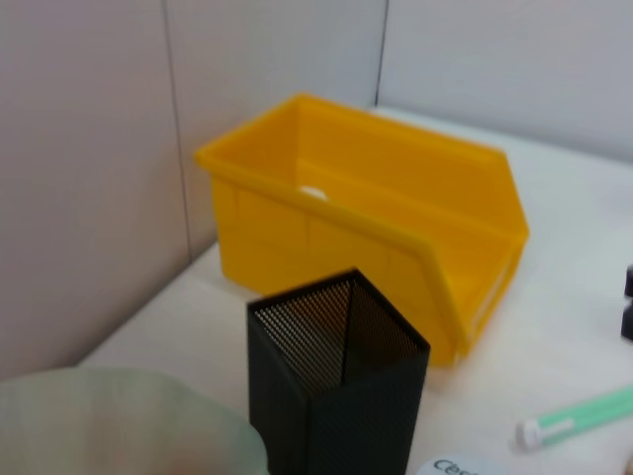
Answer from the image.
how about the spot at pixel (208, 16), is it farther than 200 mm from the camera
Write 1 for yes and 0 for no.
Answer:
1
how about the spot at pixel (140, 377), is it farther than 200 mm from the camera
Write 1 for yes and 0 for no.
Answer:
1
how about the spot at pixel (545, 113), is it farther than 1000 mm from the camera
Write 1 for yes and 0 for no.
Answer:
0
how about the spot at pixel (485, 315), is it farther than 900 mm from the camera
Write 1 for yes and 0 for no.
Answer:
0
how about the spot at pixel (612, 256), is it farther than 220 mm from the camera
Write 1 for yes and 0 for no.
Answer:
1
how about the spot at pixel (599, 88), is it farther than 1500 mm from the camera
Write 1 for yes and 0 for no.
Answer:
0
